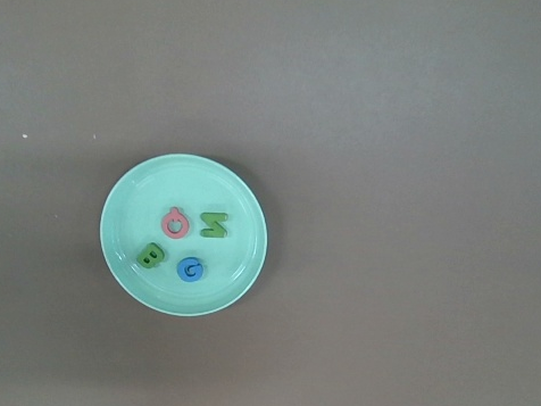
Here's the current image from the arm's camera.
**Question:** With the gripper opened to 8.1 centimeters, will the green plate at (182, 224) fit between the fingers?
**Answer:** Nope

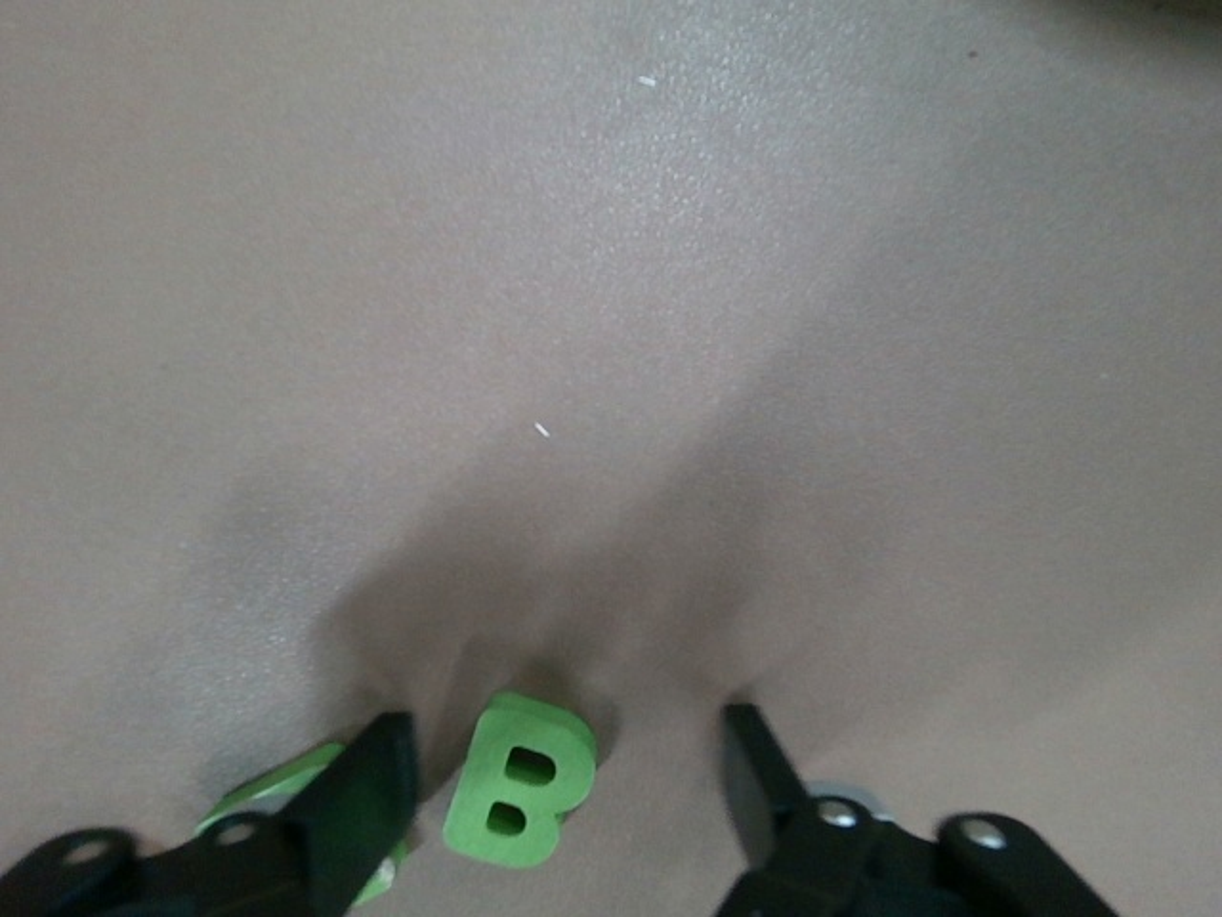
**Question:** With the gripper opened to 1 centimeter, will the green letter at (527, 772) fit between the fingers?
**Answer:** Nope

